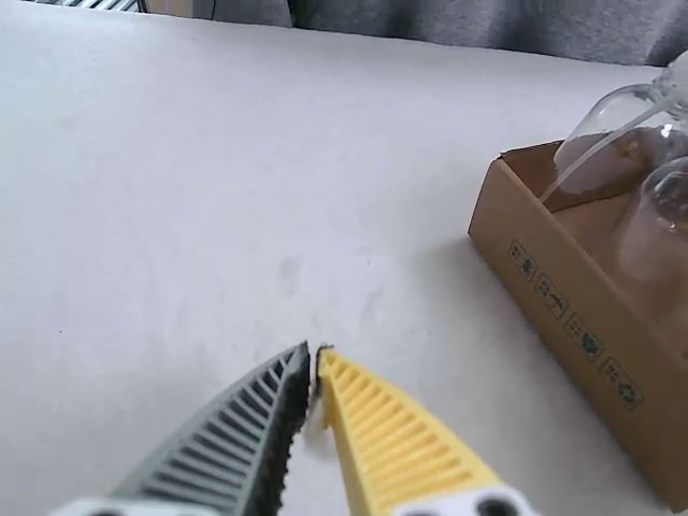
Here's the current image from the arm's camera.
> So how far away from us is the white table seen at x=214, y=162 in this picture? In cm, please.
29.0 centimetres
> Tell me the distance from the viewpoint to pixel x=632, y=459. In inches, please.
7.4 inches
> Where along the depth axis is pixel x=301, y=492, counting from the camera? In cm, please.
17.6 centimetres
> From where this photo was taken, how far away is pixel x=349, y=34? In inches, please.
15.8 inches
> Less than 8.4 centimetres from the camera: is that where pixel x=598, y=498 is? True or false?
false
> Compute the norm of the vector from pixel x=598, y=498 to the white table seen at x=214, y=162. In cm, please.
25.1 centimetres
